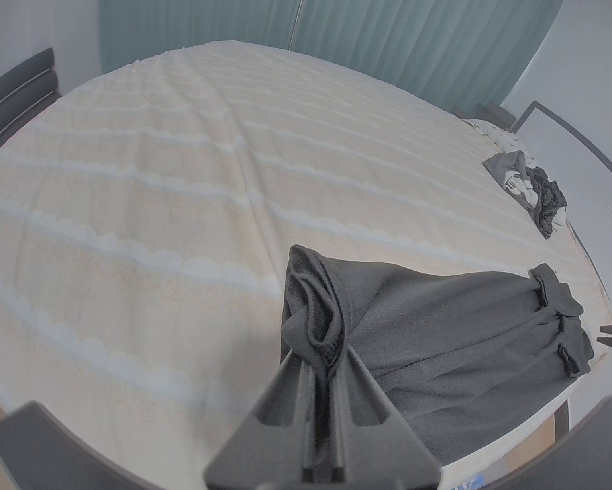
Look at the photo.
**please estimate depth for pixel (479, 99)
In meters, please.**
approximately 1.145 meters

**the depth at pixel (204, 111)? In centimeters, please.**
approximately 25.4 centimeters

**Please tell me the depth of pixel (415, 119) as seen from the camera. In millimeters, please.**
approximately 550 millimeters

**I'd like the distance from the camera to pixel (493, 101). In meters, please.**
approximately 1.103 meters

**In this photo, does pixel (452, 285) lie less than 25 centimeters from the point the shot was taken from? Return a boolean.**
true

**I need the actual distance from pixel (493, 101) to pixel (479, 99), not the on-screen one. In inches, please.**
approximately 5.2 inches

